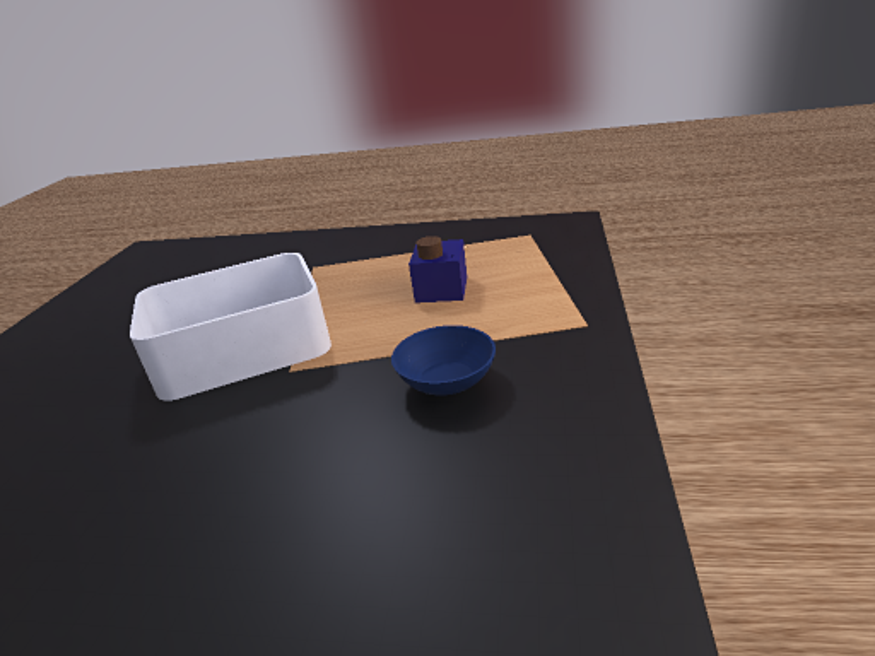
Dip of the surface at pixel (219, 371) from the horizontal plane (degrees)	90 deg
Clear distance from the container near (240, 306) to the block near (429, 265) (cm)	12.8 cm
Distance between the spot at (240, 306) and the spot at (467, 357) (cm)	34.7 cm
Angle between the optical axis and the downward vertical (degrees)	60 deg
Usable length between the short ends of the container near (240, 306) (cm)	20.3 cm
